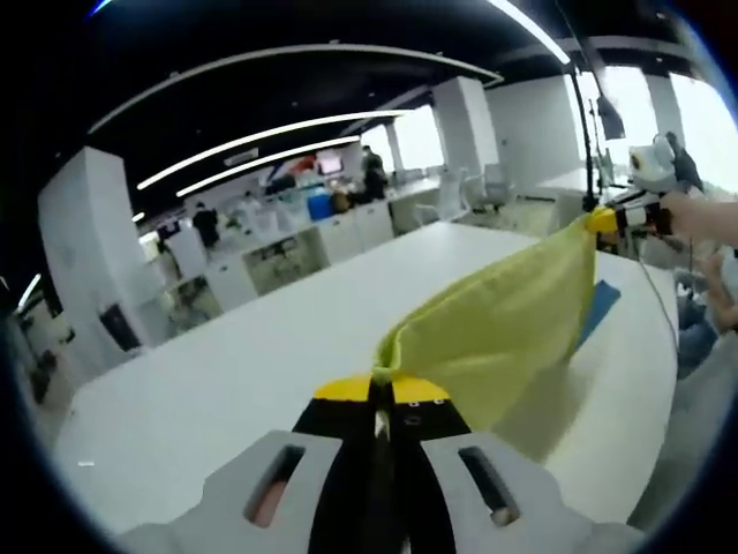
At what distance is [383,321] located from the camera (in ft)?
1.966

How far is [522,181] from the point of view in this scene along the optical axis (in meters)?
4.211

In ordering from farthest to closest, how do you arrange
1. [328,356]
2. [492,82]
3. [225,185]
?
[225,185] > [492,82] > [328,356]

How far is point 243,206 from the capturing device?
5074mm

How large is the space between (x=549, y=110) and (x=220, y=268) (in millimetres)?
5607

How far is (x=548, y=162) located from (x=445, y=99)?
7.539 ft

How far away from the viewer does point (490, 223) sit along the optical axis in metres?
3.412

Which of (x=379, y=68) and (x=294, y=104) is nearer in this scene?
(x=379, y=68)

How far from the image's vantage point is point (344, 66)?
2.620m

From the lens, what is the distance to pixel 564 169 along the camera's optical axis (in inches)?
130.15

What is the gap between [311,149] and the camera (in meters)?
6.060

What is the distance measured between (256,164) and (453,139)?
5011 mm

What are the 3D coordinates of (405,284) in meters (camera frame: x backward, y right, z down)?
(-0.748, 0.081, 0.043)

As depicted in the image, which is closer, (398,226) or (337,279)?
(337,279)

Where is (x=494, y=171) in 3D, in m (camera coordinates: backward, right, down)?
(-3.376, 1.843, -1.581)

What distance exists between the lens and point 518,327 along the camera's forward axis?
0.174 m

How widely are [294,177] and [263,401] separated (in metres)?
6.289

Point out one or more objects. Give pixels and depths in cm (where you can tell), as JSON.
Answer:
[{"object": "white table", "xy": [231, 380], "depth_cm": 48.3}, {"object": "blue sheet", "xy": [600, 306]}]
